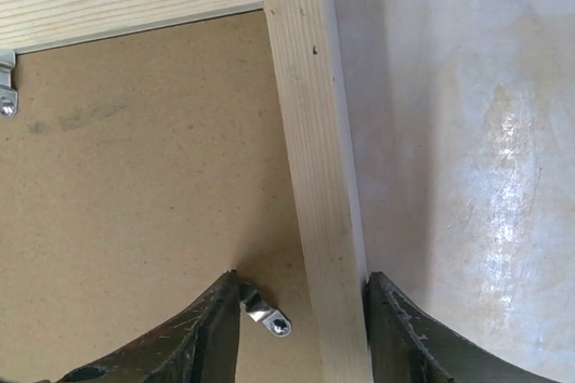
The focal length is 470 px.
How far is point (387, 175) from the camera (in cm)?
14.2
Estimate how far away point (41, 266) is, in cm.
17.0
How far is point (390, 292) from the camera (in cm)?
12.3
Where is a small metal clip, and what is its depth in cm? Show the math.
Position in the image: (1, 67)
Endpoints: (0, 52), (4, 116)
Span in pixels = √((4 - 0)² + (116 - 52)²) = 64 px
Physical span ≈ 2.0 cm
Distance = focal length × physical span / span in pixels = 470 × 2.0 / 64 = 14.7 cm
